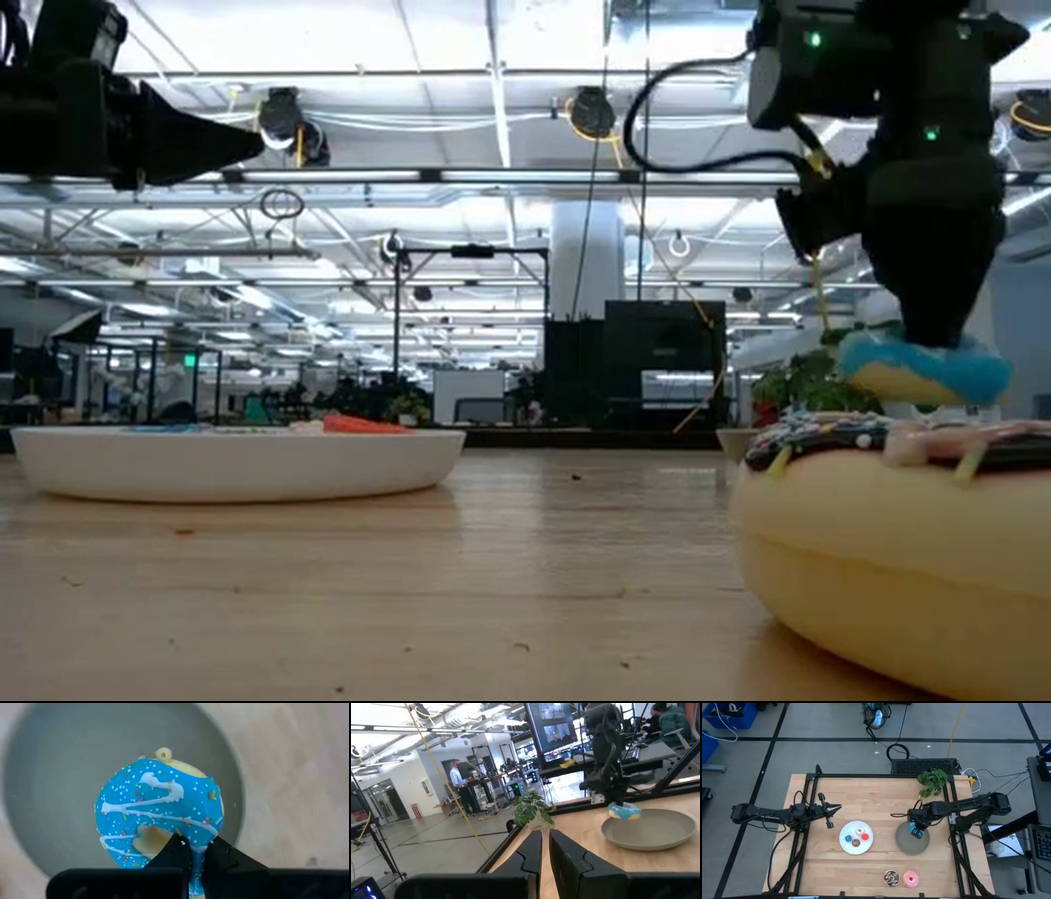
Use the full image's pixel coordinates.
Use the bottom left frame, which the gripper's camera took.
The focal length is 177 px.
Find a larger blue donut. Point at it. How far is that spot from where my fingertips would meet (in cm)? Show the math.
Where the fingertips would meet: at (192, 831), depth ≈ 10.9 cm
Larger blue donut: at (158, 812), depth ≈ 8.6 cm
Ahead = object depth - fingertip depth = 8.6 - 10.9 = -2.3 cm
Right of the fingertips ≈ -1.9 cm
Down from the fingertips ≈ -1.3 cm
Total distance = √(ahead² + right² + down²) = √((-2.3)² + (-1.9)² + (-1.3)²) = 3.3 cm
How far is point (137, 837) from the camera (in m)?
0.10
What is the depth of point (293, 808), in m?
0.15
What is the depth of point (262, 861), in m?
0.17
